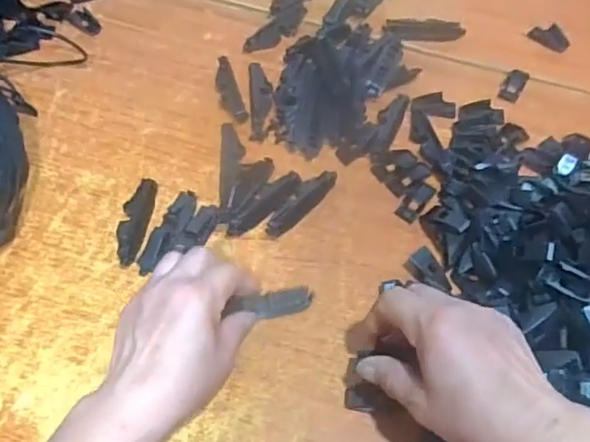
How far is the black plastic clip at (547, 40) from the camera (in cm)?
58.6
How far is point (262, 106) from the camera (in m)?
0.54
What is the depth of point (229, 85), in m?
0.54
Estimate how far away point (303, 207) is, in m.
0.48
